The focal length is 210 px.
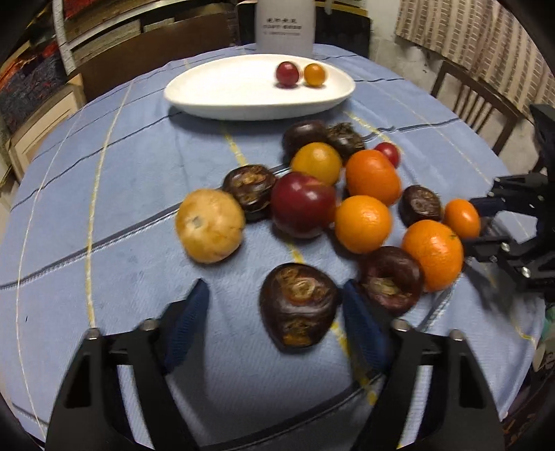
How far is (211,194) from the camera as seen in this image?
0.382 ft

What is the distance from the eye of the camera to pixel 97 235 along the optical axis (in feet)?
0.454

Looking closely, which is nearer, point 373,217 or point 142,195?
point 373,217

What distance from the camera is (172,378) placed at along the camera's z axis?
3.52 inches

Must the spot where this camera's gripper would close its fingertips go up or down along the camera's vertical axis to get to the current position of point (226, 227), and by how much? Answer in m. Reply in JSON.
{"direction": "up", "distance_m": 0.035}

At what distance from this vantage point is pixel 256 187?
136mm

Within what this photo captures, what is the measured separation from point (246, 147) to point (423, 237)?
0.535 feet

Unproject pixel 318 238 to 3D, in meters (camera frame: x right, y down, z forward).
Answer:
(0.029, 0.007, 0.139)

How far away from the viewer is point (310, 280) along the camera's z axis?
102mm

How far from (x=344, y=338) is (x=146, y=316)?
0.393 ft

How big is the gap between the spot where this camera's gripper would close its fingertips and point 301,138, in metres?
0.108

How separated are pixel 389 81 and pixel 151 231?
0.497m

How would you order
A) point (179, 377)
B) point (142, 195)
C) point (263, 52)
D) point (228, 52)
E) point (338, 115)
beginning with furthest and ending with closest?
point (228, 52), point (263, 52), point (338, 115), point (142, 195), point (179, 377)

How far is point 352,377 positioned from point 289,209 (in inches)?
4.00

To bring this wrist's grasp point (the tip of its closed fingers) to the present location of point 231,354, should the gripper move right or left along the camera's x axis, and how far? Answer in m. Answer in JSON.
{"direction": "left", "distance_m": 0.023}

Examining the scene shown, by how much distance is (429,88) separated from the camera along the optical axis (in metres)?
0.924

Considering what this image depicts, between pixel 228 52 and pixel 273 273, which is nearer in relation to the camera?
pixel 273 273

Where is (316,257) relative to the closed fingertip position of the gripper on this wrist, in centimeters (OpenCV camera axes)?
(2.7, -1.6, 0.1)

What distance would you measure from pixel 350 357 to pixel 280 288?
0.058m

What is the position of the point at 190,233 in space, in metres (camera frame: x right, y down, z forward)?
(-0.045, 0.003, 0.109)

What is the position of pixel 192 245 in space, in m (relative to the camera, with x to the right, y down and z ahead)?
(-0.045, 0.009, 0.109)

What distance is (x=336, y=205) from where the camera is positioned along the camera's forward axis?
124 mm

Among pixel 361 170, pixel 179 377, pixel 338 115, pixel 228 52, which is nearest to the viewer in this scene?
pixel 179 377

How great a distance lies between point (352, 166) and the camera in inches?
5.26

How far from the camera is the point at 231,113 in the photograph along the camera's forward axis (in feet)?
0.580

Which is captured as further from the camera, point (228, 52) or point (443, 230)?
point (228, 52)

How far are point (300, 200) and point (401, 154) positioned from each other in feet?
0.509
